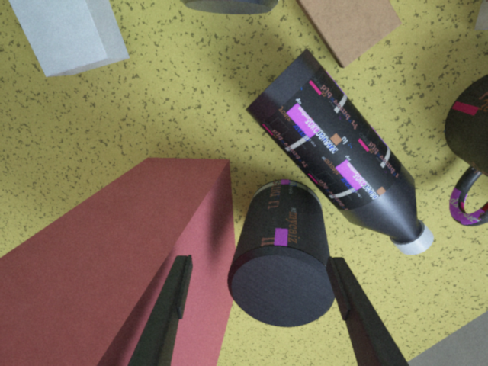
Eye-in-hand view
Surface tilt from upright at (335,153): 87 degrees
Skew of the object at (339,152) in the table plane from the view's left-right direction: 45 degrees
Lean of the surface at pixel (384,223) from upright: 63 degrees
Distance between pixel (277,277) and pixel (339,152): 94 mm
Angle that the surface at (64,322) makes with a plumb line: 0 degrees
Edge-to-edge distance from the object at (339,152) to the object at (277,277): 12 mm
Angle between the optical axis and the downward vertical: 27 degrees
